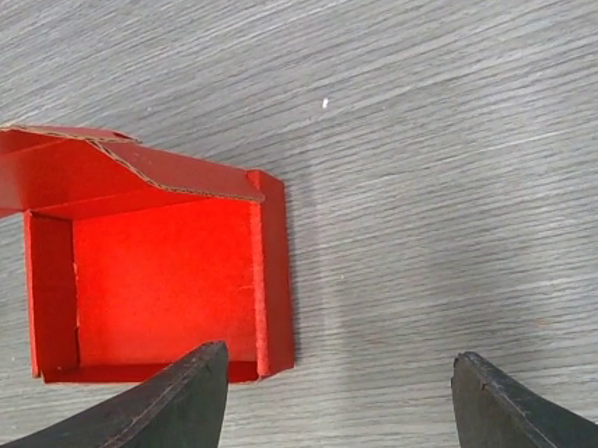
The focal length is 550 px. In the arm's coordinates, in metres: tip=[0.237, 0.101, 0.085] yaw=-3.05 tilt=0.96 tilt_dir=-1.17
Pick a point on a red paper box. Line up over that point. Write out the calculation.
Red paper box: at (157, 256)
Where the gripper would land: (414, 344)
Error right in the image ≈ -0.124 m
Error up in the image ≈ 0.038 m
Image right, in the arm's axes = (cos(yaw), sin(yaw)) = (cos(-3.05), sin(-3.05)) = (-0.996, -0.091)
Image up, in the arm's axes = (-sin(yaw), cos(yaw)) = (0.091, -0.996)
Move = error right * image right + error up * image up = -0.124 * (-0.996, -0.091) + 0.038 * (0.091, -0.996) = (0.127, -0.027) m
Goal = tip + move = (0.237, 0.101) + (0.127, -0.027) = (0.364, 0.074) m
Length of the move = sqrt(0.127^2 + (-0.027)^2) = 0.130 m
Already lined up (within 0.02 m)? 0.130 >= 0.02, so no
